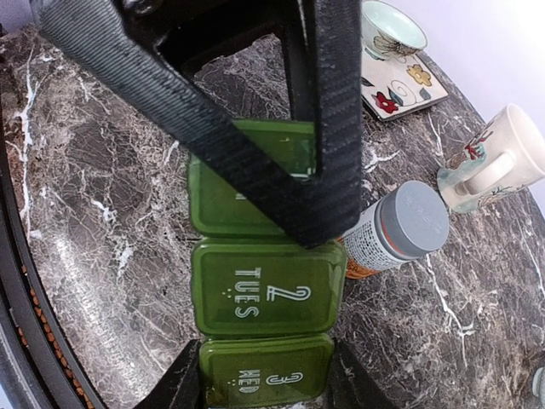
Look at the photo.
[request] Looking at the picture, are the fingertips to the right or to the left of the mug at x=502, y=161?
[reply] left
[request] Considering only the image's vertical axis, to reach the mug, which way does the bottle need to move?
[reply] up
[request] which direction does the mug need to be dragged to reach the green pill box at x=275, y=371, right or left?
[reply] left
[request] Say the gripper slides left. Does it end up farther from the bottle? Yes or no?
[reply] yes
